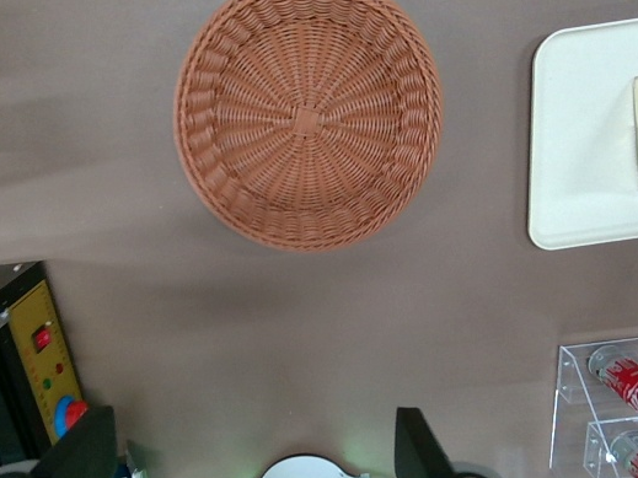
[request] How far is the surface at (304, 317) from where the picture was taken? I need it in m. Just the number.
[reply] 0.659
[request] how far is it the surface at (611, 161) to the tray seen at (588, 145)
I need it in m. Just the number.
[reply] 0.039
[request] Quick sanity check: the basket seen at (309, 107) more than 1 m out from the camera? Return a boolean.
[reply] False
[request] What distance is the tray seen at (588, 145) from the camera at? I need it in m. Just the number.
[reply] 0.610
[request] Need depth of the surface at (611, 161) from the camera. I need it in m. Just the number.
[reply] 0.618
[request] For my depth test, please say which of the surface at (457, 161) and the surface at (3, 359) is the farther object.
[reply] surface at (457, 161)
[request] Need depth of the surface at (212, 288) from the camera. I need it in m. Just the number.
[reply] 0.636
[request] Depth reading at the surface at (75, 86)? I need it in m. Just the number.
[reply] 0.550
